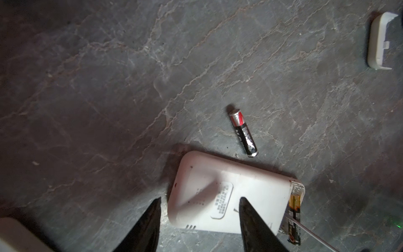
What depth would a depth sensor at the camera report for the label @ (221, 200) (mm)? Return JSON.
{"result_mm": 113}

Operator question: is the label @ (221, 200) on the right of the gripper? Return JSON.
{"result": true}

